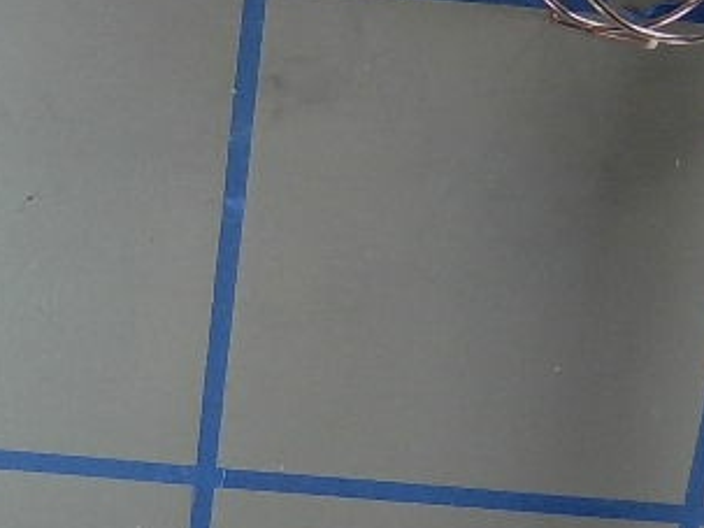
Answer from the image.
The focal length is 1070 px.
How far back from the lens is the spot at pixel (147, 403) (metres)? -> roughly 0.506 metres
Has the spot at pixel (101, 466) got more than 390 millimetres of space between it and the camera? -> yes
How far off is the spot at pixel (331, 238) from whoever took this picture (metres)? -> roughly 0.495 metres
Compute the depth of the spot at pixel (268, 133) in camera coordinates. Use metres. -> roughly 0.478 metres
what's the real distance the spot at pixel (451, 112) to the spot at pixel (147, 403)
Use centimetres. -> roughly 19.6 centimetres
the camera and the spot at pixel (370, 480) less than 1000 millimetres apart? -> yes
